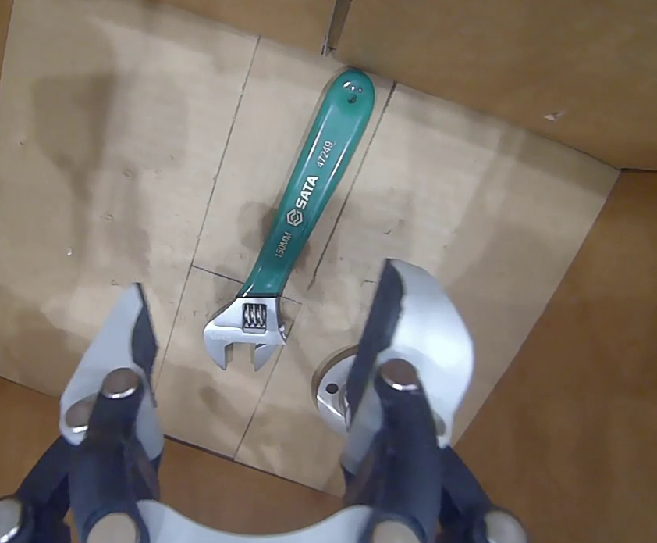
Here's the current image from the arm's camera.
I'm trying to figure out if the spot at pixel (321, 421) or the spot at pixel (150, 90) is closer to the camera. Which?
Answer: spot at pixel (150, 90)
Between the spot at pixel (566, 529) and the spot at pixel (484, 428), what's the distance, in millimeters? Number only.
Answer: 68
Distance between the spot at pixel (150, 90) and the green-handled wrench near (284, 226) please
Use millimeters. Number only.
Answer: 83
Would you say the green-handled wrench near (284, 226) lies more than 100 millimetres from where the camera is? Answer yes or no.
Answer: Yes
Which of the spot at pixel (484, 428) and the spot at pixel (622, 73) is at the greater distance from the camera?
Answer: spot at pixel (484, 428)
